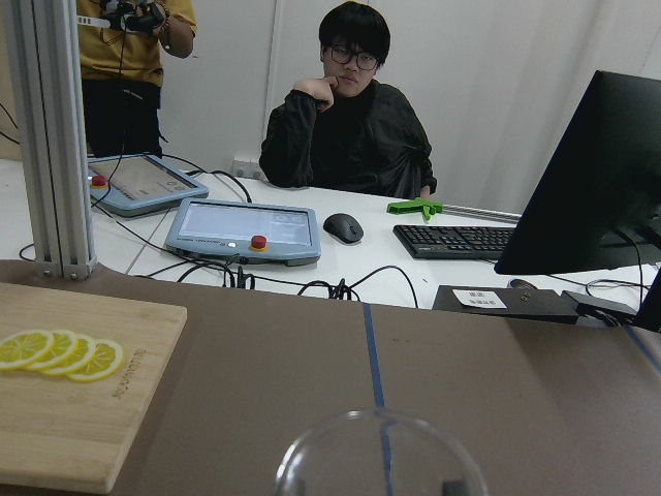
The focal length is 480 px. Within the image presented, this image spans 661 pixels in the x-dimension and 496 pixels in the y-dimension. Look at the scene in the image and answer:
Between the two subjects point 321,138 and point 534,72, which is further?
point 534,72

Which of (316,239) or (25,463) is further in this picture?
(316,239)

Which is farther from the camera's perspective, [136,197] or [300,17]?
[300,17]

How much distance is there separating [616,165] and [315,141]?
877mm

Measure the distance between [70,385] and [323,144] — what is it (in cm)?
106.9

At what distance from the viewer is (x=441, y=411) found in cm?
52.0

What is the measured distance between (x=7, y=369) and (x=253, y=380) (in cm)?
23.3

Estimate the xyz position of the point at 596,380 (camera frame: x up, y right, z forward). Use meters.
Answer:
(-0.171, 0.338, 0.608)

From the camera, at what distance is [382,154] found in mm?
1433

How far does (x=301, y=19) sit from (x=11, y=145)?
59.09 inches

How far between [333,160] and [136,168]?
53.7cm

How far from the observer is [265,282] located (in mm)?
866

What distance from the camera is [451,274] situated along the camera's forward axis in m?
1.01

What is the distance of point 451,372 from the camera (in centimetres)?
57.8

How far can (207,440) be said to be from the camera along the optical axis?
0.44 metres

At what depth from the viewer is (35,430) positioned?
0.40 m

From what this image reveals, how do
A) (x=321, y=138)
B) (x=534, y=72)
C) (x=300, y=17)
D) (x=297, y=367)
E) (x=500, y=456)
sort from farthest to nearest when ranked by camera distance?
(x=534, y=72), (x=300, y=17), (x=321, y=138), (x=297, y=367), (x=500, y=456)

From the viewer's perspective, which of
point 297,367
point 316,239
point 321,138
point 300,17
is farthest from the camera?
point 300,17

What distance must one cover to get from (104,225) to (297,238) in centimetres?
39.1

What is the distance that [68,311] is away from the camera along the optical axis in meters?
0.54

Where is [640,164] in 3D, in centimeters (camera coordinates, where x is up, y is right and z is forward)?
(11.9, 45.2, 69.7)

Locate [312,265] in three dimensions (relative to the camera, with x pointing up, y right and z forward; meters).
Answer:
(-0.037, -0.038, 0.952)

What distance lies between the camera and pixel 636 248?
2.679 ft
